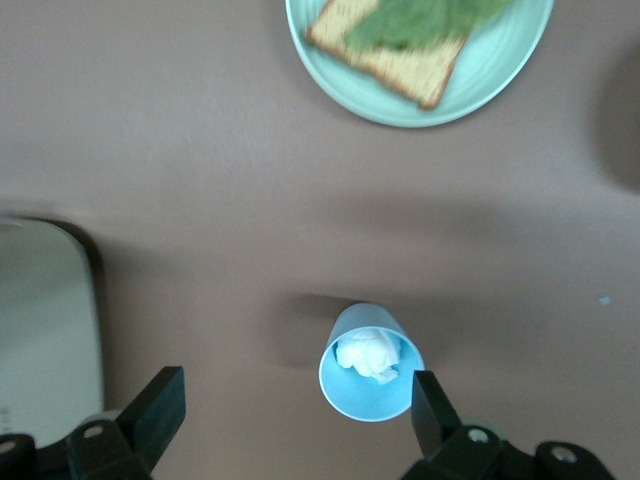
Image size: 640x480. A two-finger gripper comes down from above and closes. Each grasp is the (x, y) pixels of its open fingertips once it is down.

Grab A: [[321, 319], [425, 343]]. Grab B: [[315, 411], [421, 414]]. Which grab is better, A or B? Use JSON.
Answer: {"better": "A", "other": "slips"}

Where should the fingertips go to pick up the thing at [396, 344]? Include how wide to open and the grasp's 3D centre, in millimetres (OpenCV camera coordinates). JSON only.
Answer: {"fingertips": [[316, 347], [417, 334]], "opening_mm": 90, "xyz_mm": [39, 86, 346]}

